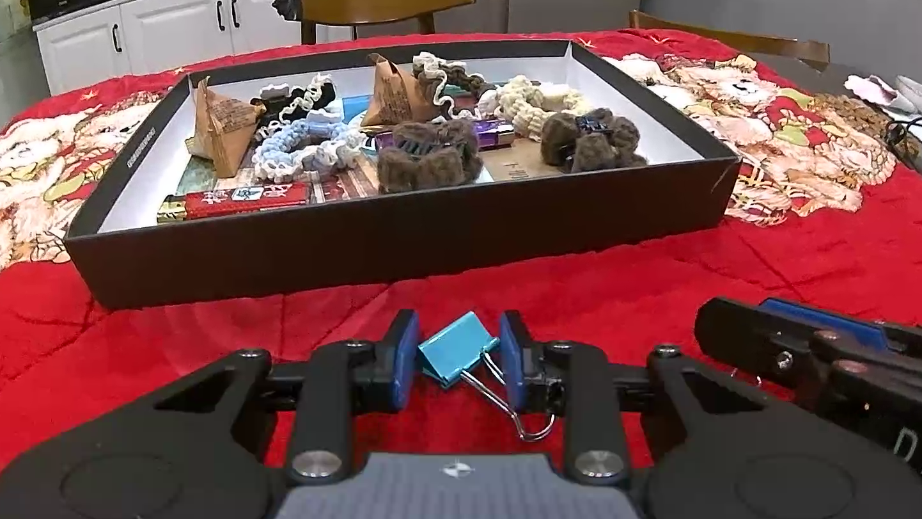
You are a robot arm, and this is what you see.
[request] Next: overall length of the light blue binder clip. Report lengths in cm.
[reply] 2.4 centimeters.
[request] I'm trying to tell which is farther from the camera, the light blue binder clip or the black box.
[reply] The black box.
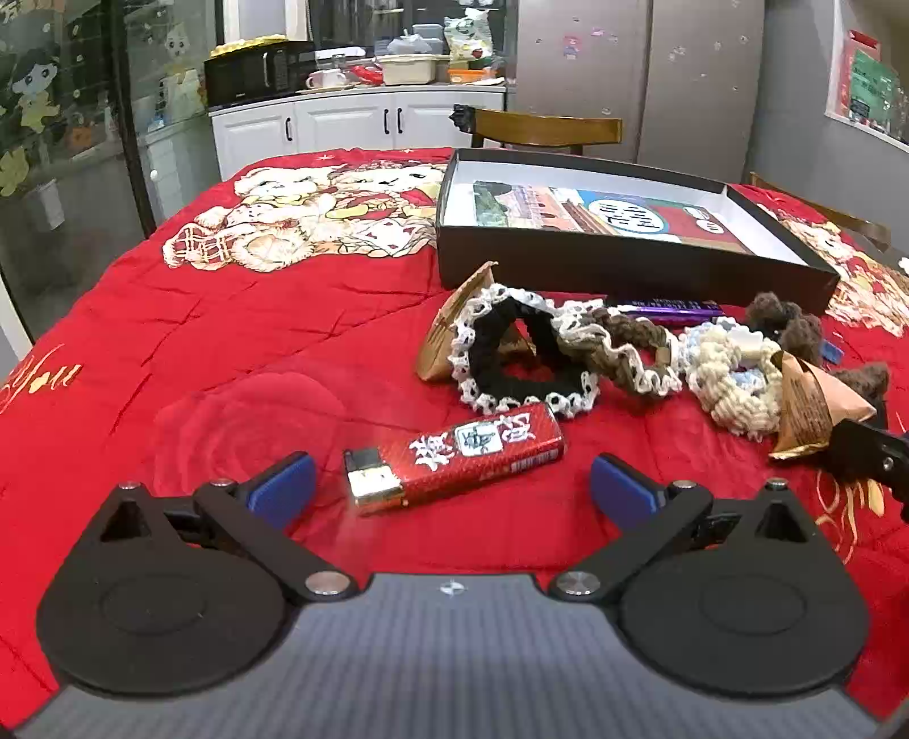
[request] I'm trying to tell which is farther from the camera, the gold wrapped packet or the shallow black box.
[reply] The shallow black box.
